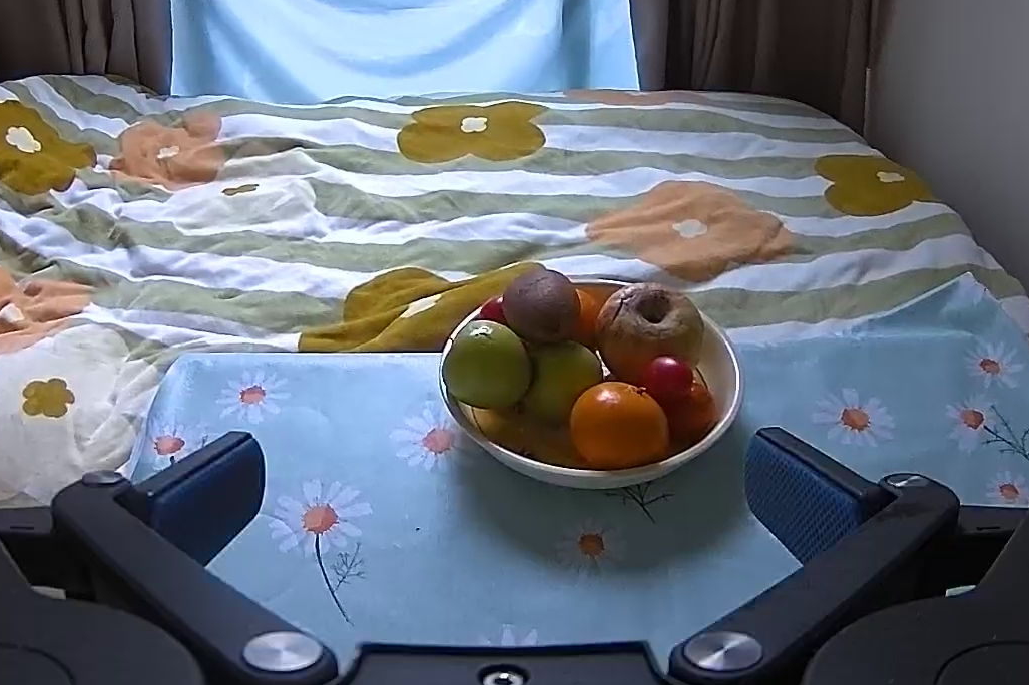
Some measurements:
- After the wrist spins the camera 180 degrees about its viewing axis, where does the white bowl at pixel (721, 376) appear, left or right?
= left
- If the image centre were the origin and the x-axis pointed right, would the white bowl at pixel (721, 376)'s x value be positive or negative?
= positive
